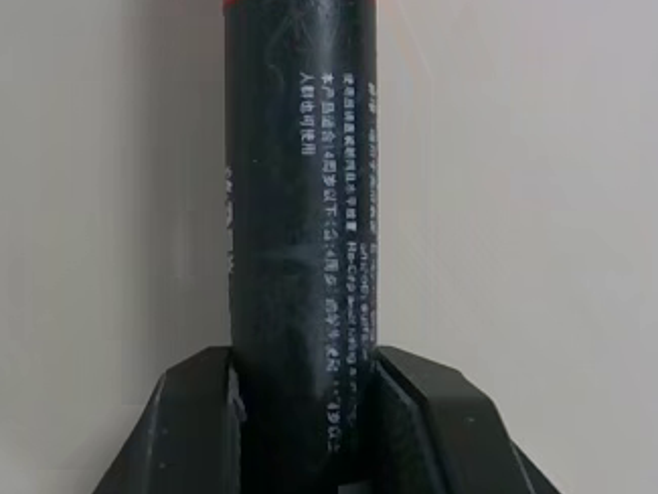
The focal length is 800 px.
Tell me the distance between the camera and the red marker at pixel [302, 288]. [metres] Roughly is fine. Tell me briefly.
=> Somewhere near 0.08 m.
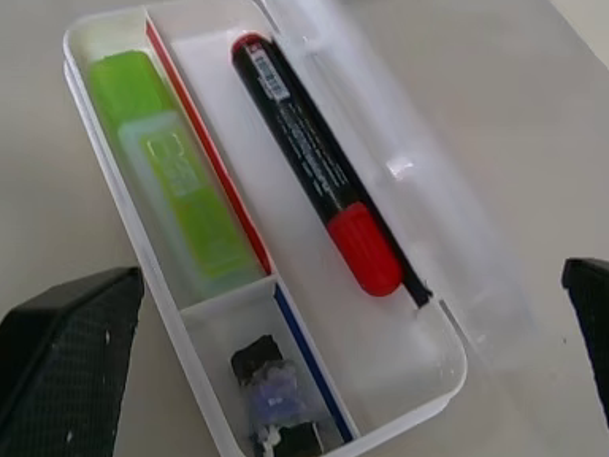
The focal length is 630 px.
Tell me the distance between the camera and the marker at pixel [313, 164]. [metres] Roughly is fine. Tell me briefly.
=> Somewhere near 0.25 m.
